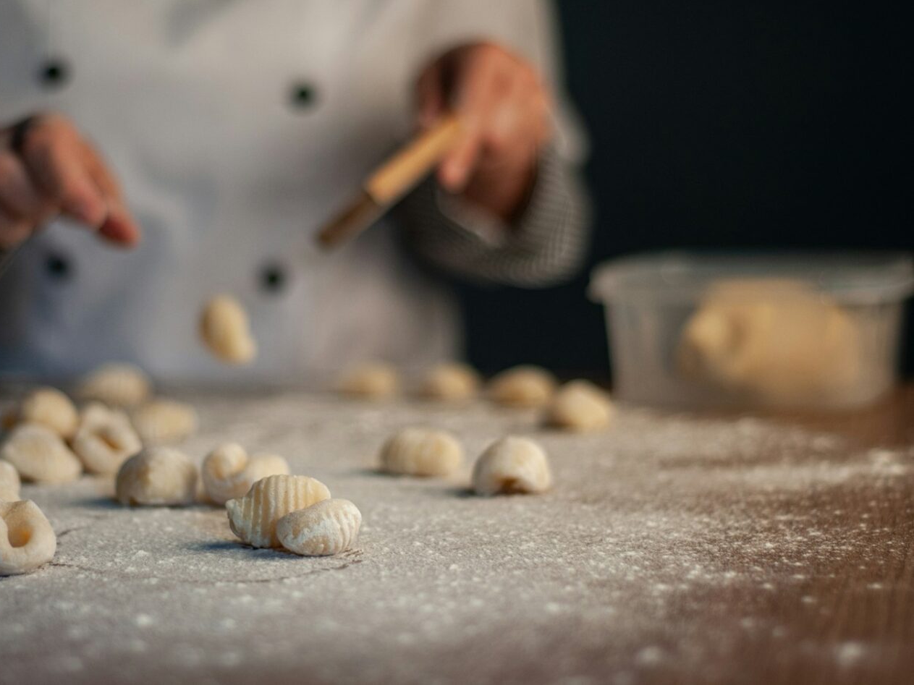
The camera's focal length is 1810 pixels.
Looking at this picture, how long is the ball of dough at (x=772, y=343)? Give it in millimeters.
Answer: 93 mm
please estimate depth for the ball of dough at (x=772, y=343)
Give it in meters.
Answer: 0.935 m
